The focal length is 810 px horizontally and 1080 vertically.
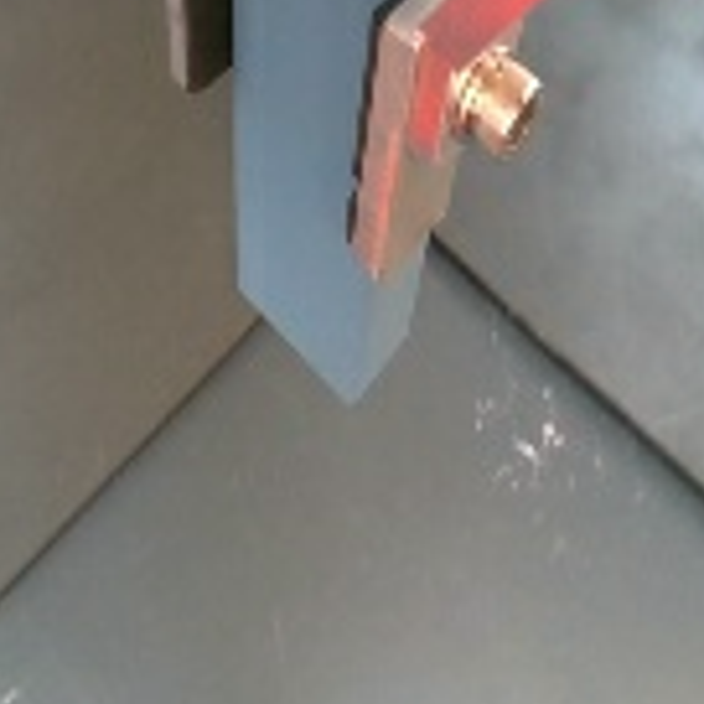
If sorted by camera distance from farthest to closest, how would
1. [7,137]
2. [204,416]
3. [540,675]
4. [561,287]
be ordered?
1. [561,287]
2. [204,416]
3. [540,675]
4. [7,137]

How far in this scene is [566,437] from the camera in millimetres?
420

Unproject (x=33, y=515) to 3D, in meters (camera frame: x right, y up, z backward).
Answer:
(-0.139, -0.054, -0.344)

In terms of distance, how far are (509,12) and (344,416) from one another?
30.4cm

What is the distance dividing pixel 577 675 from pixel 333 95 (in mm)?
282

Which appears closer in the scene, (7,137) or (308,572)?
(7,137)

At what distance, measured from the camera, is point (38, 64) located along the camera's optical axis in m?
0.327

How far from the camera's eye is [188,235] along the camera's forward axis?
382 mm

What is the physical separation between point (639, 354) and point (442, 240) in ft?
0.349

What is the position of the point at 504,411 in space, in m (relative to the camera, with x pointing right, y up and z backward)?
(0.075, -0.022, -0.421)

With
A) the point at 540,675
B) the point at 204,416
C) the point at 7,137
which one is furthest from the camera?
the point at 204,416

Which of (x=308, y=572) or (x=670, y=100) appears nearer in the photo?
(x=308, y=572)

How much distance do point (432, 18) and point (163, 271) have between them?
0.924 feet

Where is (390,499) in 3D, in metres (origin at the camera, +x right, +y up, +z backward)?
(0.017, -0.052, -0.392)

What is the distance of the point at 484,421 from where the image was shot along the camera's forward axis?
16.38 inches

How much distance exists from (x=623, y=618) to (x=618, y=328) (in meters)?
0.103

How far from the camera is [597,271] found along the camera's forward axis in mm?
418

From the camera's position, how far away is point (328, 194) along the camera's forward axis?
166mm

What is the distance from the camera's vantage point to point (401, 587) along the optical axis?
14.76 inches

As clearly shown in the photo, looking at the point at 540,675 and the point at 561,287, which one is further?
the point at 561,287

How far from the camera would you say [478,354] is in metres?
0.432

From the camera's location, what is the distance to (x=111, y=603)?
1.154 ft

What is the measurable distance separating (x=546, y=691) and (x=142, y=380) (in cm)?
20.6
